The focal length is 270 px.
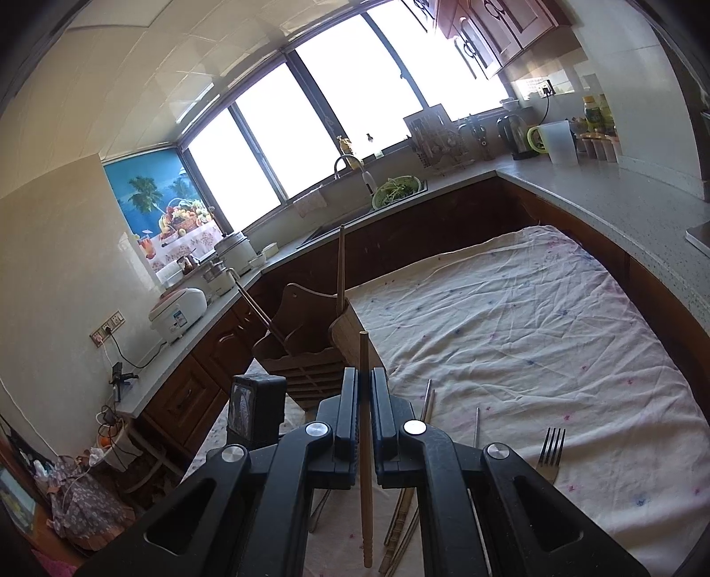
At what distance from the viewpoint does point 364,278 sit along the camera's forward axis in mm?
1498

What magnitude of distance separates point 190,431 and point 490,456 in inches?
49.05

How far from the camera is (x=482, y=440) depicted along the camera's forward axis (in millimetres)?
242

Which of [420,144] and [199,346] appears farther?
[420,144]

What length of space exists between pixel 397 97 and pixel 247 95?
124.9 cm

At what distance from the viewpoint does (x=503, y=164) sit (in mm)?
1034

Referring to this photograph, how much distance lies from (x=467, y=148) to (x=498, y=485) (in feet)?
5.556

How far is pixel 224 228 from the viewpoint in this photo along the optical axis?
7.513 ft

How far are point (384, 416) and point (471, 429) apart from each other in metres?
0.236

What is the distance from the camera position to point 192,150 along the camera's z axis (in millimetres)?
1951

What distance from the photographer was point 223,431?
46.5 centimetres

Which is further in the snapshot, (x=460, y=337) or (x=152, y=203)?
(x=152, y=203)

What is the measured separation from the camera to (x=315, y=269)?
1.530 meters

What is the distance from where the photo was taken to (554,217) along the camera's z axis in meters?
0.582

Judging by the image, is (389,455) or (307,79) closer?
(389,455)

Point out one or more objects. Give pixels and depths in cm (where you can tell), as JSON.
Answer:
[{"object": "wooden chopstick", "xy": [364, 448]}, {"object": "caddy", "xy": [310, 350], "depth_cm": 36.4}]

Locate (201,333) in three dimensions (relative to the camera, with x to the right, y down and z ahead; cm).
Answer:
(-75.7, 13.5, 113.6)

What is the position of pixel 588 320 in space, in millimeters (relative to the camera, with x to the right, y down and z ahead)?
(305, 21, 273)
